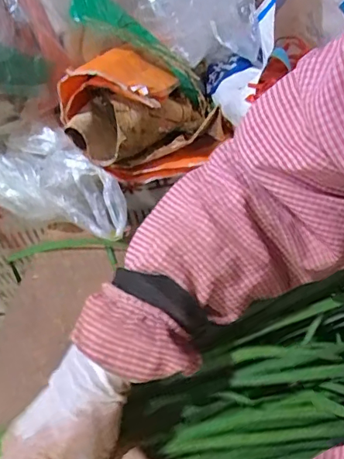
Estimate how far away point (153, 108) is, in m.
0.469
